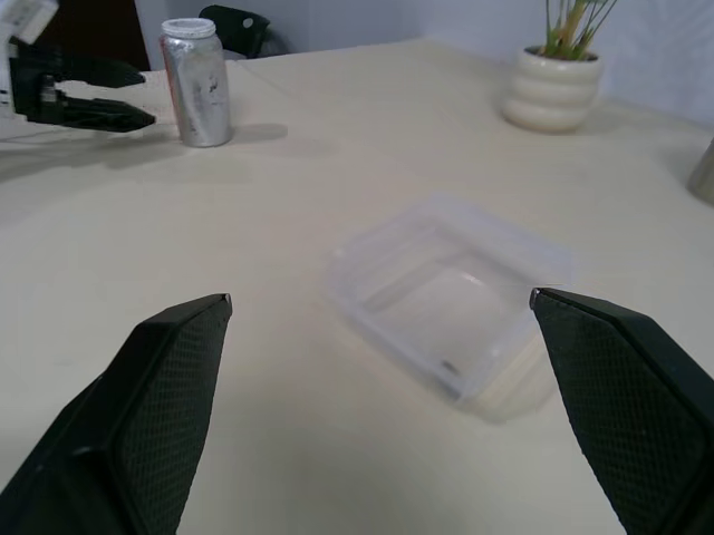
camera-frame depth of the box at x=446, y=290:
279 mm.
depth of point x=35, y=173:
376 mm.
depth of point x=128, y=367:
66 mm.
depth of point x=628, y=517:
68 mm.
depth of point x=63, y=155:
405 mm.
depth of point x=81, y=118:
373 mm.
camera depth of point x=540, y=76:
465 mm.
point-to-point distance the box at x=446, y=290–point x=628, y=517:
214 mm.
